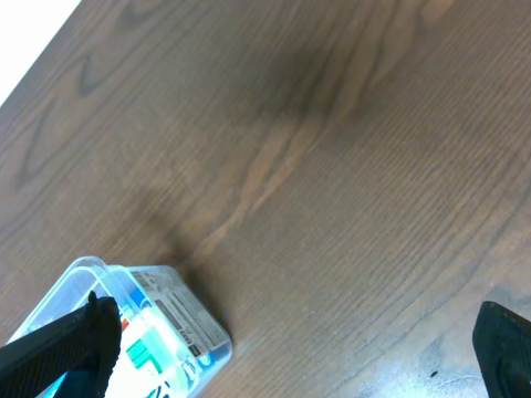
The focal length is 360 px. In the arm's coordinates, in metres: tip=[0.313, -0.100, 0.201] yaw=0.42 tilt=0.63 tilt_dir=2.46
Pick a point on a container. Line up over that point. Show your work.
Container: at (175, 343)
Spot straight below the gripper: (377, 271)
Error right in the picture: about -0.145 m
Error up in the picture: about -0.053 m
Picture right, in the arm's axes = (cos(yaw), sin(yaw)) = (cos(0.42), sin(0.42)) = (0.913, 0.408)
Picture up, in the arm's axes = (-sin(yaw), cos(yaw)) = (-0.408, 0.913)
Move = error right * picture right + error up * picture up = -0.145 * (0.913, 0.408) + (-0.053) * (-0.408, 0.913) = (-0.111, -0.108) m
Target = tip + move = (0.313, -0.100) + (-0.111, -0.108) = (0.202, -0.208) m
Distance to move = sqrt((-0.111)^2 + (-0.108)^2) = 0.155 m
Lined up before the move (within 0.02 m)? 0.155 >= 0.02, so no
